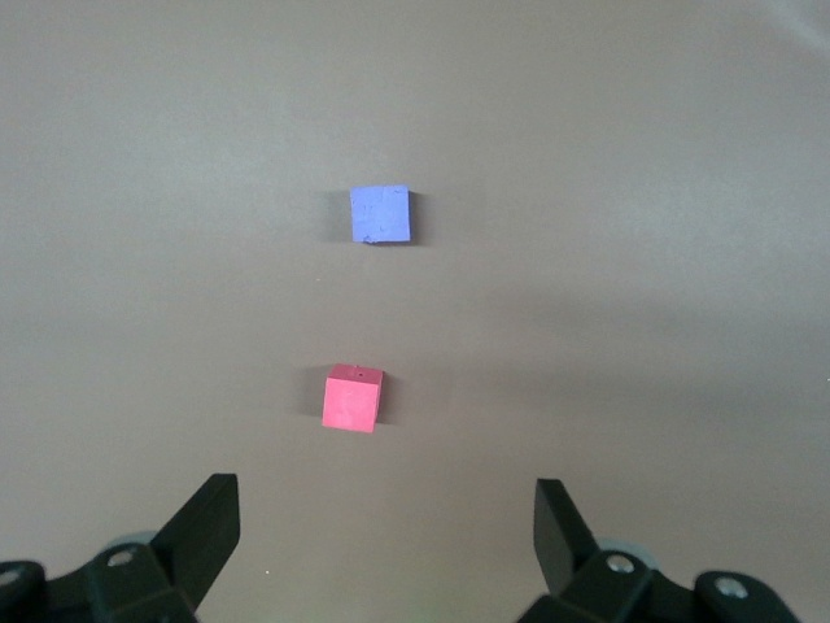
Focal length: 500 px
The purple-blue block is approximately 0.061 m in width.
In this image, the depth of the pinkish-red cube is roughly 0.574 m.
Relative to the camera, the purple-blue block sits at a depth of 0.541 m.
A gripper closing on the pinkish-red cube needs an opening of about 0.063 m.
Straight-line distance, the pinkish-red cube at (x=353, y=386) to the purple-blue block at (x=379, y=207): 0.202 m.
